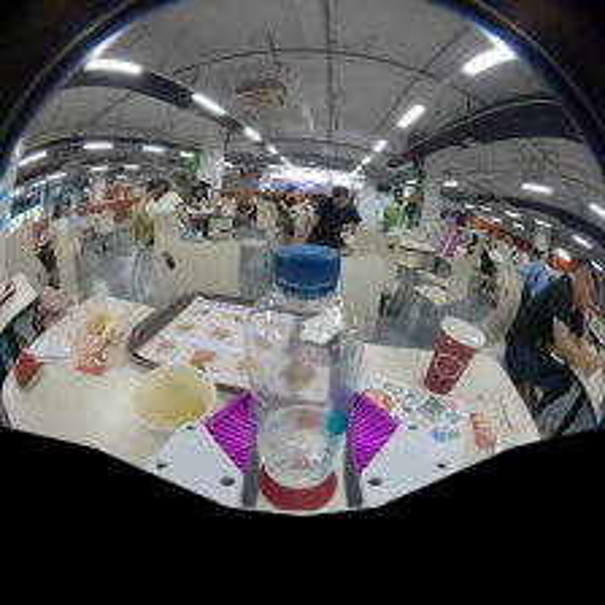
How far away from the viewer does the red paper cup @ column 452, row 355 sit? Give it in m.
0.323 m or so.
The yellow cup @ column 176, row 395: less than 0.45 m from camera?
Yes.
